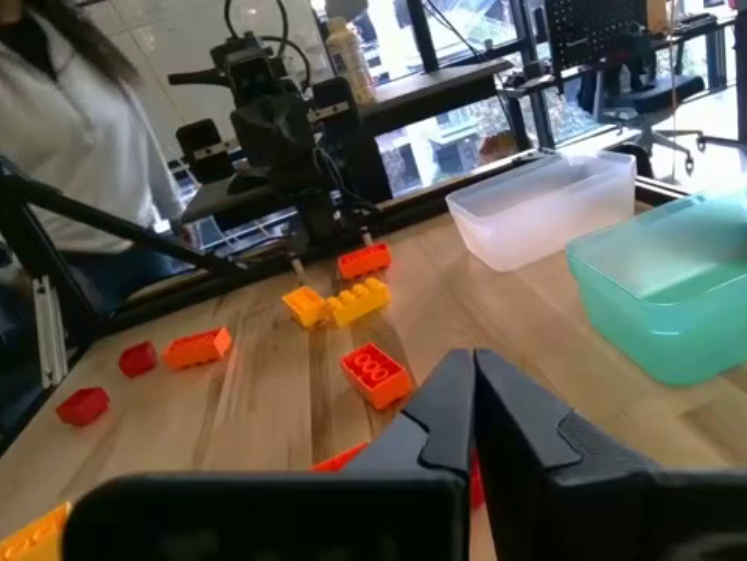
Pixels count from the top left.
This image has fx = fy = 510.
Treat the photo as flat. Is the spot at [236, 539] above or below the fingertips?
The spot at [236, 539] appears below the fingertips in the photo.
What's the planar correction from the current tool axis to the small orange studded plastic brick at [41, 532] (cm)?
You'd move 26.8 centimeters left and 21.6 centimeters down.
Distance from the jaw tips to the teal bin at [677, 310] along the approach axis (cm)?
About 16.4 centimeters.
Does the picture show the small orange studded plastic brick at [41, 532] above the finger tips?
No.
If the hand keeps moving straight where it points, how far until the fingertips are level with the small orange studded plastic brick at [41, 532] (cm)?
About 15.5 centimeters.
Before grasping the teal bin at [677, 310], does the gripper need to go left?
no
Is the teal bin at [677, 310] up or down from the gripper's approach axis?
Move down.
